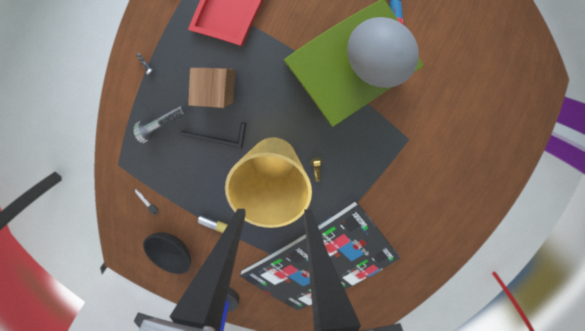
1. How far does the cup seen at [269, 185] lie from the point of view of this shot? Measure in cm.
26.2 cm
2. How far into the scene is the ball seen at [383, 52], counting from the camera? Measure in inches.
4.9 in
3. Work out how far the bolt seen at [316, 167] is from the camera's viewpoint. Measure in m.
0.264 m
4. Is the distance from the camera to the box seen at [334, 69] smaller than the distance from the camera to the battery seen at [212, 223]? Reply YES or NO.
YES
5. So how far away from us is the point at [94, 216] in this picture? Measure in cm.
133.5 cm
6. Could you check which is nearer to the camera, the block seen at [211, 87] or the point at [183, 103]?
the block seen at [211, 87]
